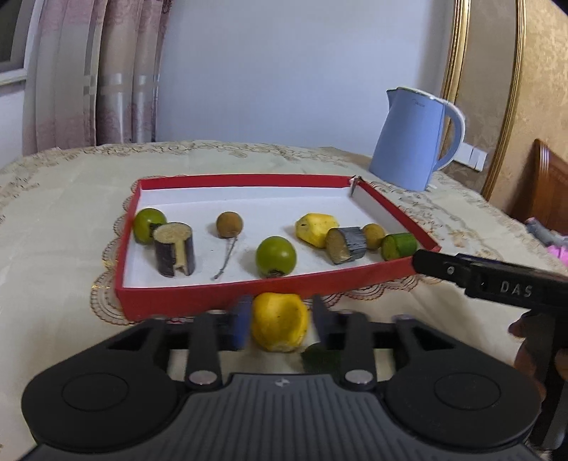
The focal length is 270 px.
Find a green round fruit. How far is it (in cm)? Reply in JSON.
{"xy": [275, 251], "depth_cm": 21.4}
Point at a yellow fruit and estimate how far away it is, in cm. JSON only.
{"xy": [279, 325], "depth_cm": 14.7}
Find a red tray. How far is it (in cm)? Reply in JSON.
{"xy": [269, 202], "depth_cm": 34.5}
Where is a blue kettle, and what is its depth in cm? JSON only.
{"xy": [407, 151], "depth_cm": 52.2}
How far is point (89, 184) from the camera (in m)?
0.322
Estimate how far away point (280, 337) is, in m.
0.146
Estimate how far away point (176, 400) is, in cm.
5.0
